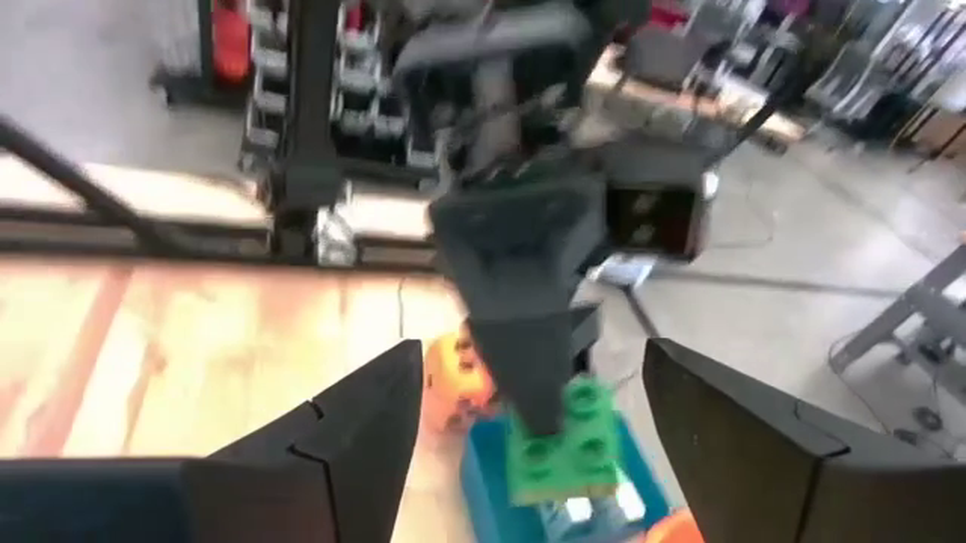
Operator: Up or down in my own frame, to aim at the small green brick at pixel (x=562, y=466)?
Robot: Down
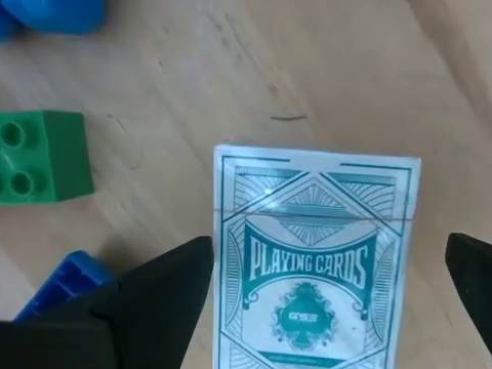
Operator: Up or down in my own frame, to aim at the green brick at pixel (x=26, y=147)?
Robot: Up
